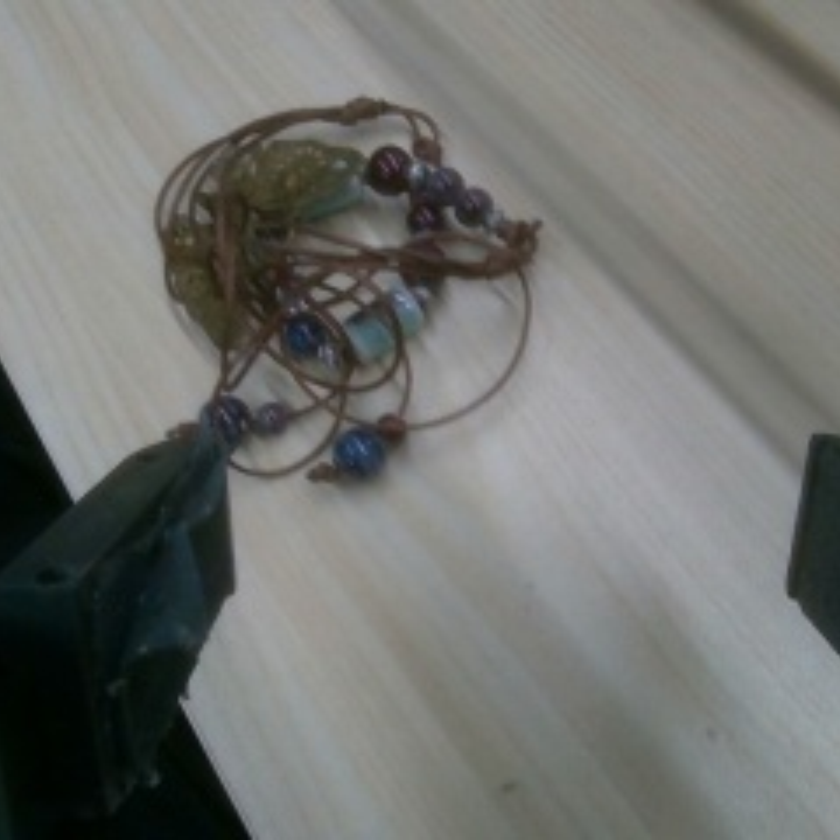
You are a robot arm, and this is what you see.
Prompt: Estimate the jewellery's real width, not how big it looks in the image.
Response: 0.070 m

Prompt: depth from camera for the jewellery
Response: 0.142 m

